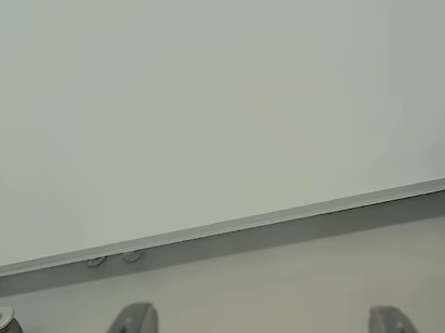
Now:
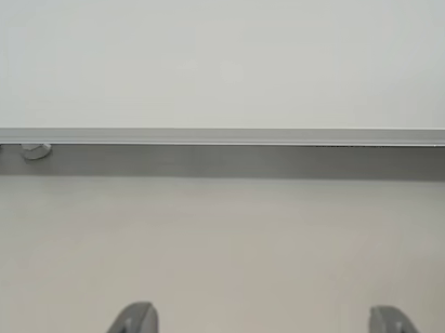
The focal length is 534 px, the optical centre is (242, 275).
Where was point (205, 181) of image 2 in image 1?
[263, 251]
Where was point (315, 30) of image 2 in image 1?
[324, 135]
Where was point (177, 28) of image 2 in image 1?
[228, 153]
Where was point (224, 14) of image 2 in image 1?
[259, 138]
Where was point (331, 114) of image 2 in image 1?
[347, 186]
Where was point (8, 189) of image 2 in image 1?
[120, 286]
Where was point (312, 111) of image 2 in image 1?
[333, 187]
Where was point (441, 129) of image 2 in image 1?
[430, 180]
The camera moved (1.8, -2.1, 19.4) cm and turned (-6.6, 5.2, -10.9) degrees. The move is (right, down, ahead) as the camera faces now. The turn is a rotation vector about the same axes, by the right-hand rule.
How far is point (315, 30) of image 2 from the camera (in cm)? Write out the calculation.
Same point in image 1: (324, 135)
Lens distortion: small
With the camera's turn undone = (324, 135) rotated by (6.6, -5.2, 10.9) degrees = (309, 84)
Parallax in y = 84 - 30 = 54 px
Pixels from centre = 84 - 275 = -191 px
Depth = (focal length * move down - pixels from centre * move ahead) / parallax = (534 * (-2.1) - (-191) * 19.4) / 54 = (-1121.4 - (-3705.4)) / 54 = 2584 / 54 = 47.9 cm
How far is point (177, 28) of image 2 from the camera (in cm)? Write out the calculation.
Same point in image 1: (228, 153)
Lens distortion: small
With the camera's turn undone = (228, 153) rotated by (6.6, -5.2, 10.9) degrees = (208, 81)
Parallax in y = 81 - 28 = 53 px
Pixels from centre = 81 - 275 = -194 px
Depth = (focal length * move down - pixels from centre * move ahead) / parallax = (534 * (-2.1) - (-194) * 19.4) / 53 = (-1121.4 - (-3763.6)) / 53 = 2642.2 / 53 = 49.9 cm
